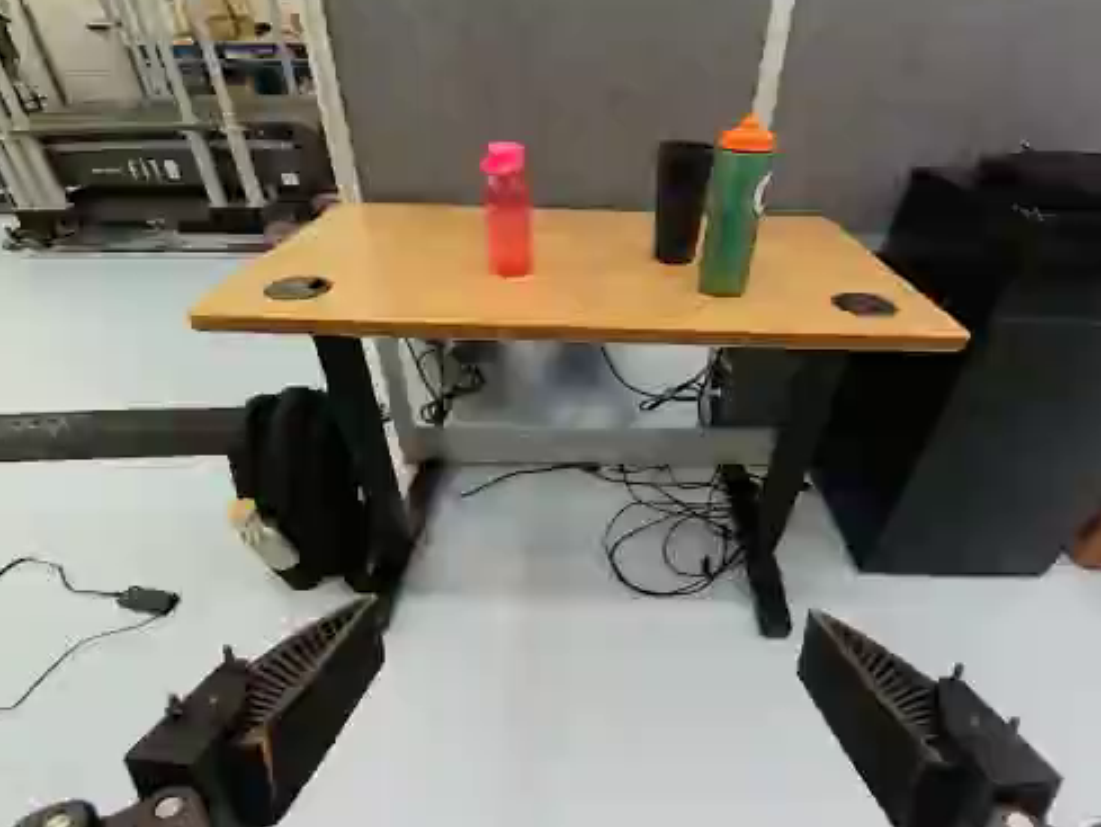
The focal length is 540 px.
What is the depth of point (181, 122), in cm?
253.8
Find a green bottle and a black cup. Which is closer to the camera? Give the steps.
Green bottle: pixel (730, 230), depth ≈ 72.8 cm
Black cup: pixel (681, 203), depth ≈ 82.8 cm
Depths: 72.8 < 82.8
Answer: green bottle
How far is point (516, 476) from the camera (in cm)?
153.0
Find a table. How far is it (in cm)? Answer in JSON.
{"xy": [390, 271], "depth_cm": 85.0}
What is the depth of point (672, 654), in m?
1.105
